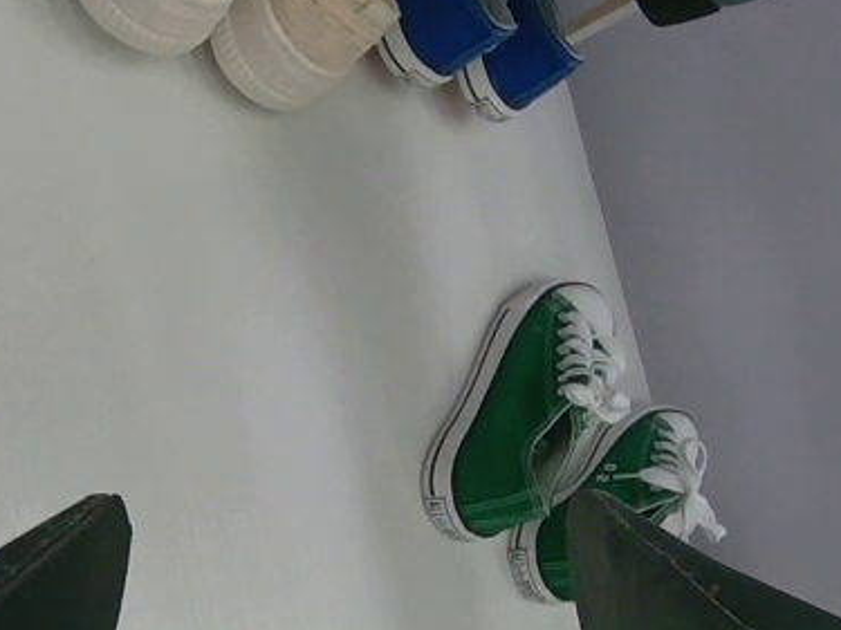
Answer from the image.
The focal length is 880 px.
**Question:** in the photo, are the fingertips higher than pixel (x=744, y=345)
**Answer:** no

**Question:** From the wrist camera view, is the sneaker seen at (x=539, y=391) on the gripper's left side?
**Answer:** no

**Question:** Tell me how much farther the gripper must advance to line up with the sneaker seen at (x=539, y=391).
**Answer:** 29.8 centimetres

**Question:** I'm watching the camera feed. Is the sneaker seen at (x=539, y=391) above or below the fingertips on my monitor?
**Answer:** above

